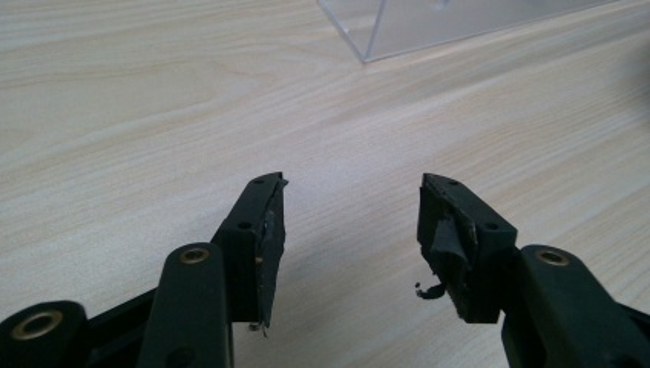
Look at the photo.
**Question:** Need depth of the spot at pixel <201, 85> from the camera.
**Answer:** around 16.3 centimeters

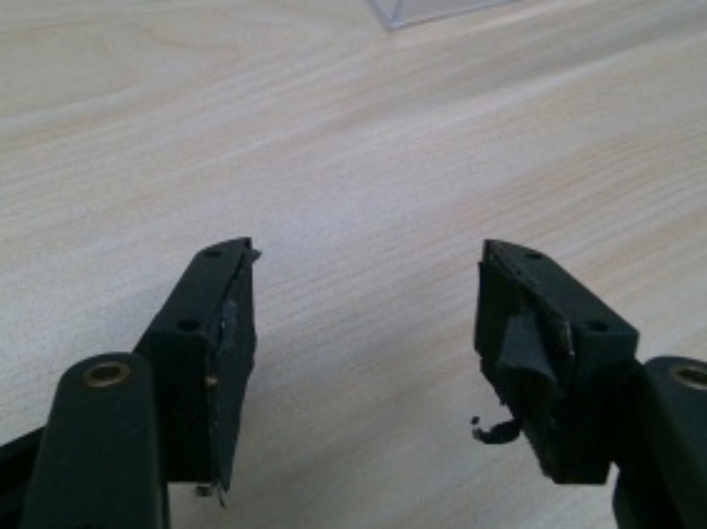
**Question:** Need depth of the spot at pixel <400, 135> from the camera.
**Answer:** around 15.9 centimeters

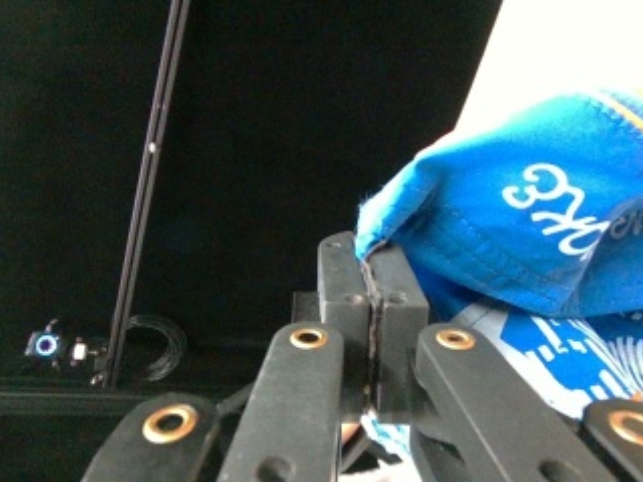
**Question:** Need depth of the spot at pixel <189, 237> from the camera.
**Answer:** around 130.4 centimeters

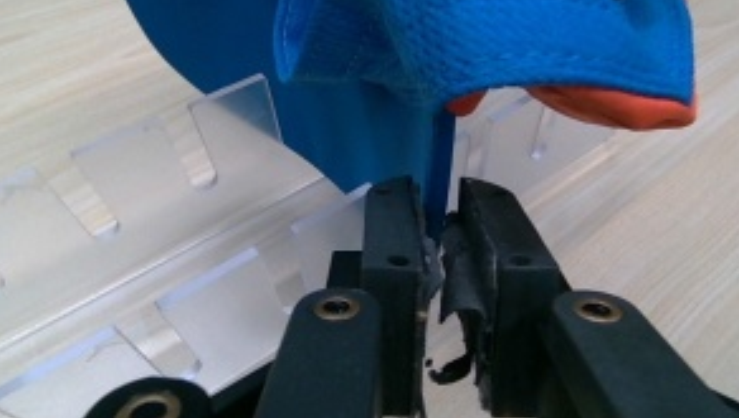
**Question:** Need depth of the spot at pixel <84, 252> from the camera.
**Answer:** around 19.8 centimeters

